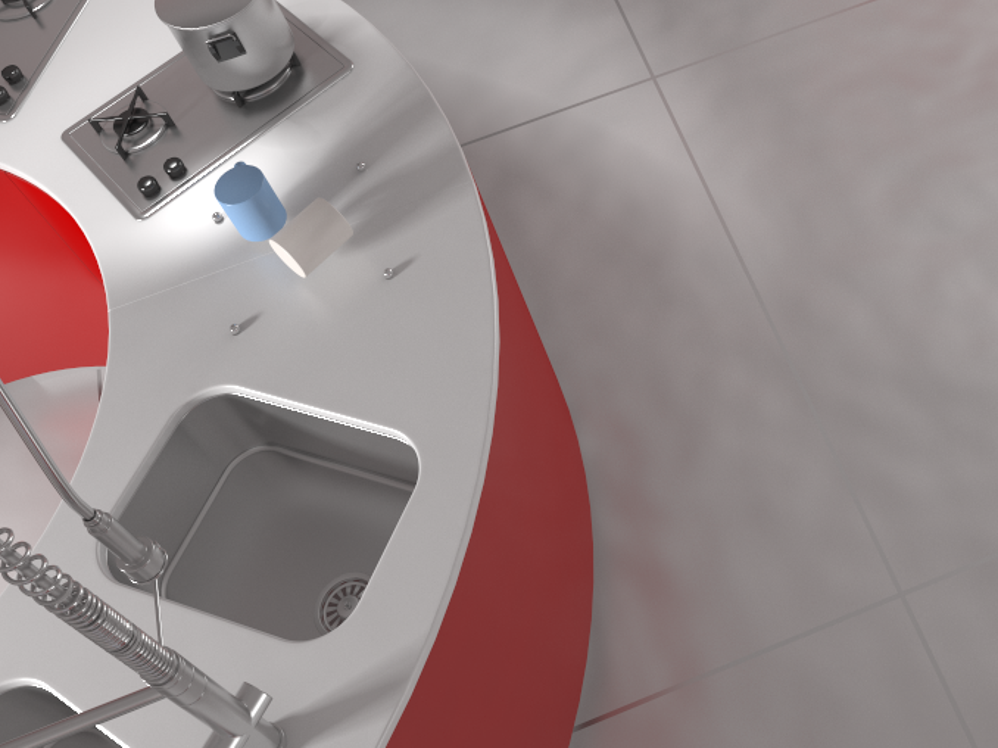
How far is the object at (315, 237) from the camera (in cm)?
203.8
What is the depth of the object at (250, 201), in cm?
208.6
